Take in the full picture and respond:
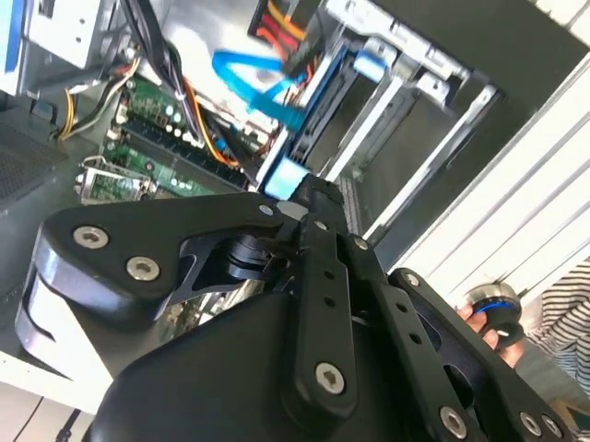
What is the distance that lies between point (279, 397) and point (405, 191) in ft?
0.571

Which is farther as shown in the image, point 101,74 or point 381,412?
point 101,74

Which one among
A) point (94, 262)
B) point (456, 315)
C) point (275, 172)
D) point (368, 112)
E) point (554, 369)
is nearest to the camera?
point (94, 262)

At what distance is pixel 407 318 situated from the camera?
9.5cm

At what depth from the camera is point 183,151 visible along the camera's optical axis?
35.7 centimetres

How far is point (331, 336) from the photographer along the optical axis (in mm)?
76

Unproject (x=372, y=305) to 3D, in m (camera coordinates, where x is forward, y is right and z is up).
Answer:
(0.101, 0.022, -0.024)

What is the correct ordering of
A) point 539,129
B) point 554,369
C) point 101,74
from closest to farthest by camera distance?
point 101,74 < point 539,129 < point 554,369

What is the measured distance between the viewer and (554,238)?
0.415m

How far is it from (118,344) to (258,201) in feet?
0.211

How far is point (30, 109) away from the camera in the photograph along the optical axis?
0.375 m

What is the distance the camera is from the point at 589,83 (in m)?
0.333

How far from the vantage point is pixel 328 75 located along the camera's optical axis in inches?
8.17

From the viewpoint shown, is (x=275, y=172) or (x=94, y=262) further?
(x=275, y=172)

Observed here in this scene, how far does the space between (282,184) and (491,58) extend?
13.1cm

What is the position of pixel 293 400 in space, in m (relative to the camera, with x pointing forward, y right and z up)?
(0.062, 0.000, -0.031)

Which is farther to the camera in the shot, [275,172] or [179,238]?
[275,172]

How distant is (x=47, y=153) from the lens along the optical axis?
345 millimetres

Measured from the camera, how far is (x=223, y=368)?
66 mm

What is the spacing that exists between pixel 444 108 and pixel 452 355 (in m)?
0.143

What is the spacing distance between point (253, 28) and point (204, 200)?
13.0 centimetres

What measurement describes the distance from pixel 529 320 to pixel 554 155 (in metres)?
0.470

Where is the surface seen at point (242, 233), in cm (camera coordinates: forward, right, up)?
(10.9, -1.5, -0.5)
